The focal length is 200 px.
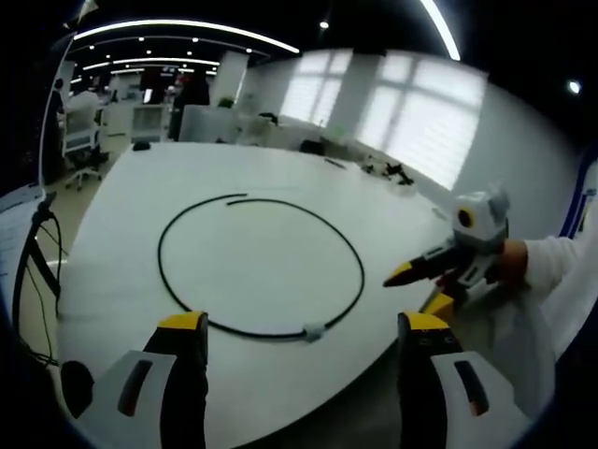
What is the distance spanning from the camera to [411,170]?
2.128 meters

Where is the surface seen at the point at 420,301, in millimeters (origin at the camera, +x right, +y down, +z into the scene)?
(286, 181, 388)

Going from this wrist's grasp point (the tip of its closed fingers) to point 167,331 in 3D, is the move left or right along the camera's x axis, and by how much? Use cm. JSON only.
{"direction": "left", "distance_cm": 6.7}

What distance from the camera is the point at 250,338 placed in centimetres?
22.9

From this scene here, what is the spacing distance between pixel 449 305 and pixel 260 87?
5.822m

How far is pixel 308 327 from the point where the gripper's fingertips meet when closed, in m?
0.164

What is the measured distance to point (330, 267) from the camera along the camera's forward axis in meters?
0.411

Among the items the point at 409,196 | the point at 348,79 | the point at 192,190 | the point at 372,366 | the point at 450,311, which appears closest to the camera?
the point at 450,311

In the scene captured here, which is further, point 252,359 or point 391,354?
point 391,354

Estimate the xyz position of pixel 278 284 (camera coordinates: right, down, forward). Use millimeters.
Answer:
(-39, 101, 328)

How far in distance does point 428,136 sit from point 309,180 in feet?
6.567

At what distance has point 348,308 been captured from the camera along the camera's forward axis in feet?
1.067

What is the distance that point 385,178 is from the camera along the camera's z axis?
1643 millimetres

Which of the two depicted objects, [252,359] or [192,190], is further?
[192,190]

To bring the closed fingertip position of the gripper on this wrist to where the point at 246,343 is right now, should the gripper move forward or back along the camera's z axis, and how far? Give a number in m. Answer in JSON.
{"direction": "forward", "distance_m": 0.104}

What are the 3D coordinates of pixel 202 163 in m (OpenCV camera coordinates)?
(-0.400, -0.253, 0.694)

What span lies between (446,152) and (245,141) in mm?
2488

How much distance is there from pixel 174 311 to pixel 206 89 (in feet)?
9.148

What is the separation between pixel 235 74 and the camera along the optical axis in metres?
3.921

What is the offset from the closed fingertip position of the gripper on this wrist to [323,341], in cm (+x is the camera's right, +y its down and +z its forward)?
(2.9, 11.2, 14.0)

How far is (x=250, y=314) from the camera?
26.2 centimetres

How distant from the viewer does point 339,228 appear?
1.874 feet

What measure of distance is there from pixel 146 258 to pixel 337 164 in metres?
1.389

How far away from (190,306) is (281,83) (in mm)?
4846

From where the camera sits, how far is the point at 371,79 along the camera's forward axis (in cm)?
221.0

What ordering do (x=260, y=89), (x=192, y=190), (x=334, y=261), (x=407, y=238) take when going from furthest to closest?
(x=260, y=89) > (x=407, y=238) > (x=192, y=190) > (x=334, y=261)

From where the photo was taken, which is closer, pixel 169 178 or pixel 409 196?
pixel 169 178
